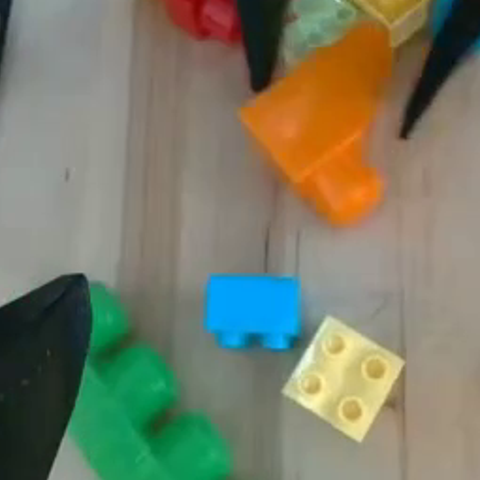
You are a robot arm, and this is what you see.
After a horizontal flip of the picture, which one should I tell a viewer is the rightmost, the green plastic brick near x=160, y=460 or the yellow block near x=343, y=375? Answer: the green plastic brick
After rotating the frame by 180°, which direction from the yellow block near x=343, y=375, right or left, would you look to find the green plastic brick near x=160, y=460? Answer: right
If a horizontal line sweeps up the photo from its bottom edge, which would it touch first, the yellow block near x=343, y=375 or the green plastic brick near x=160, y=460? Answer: the green plastic brick
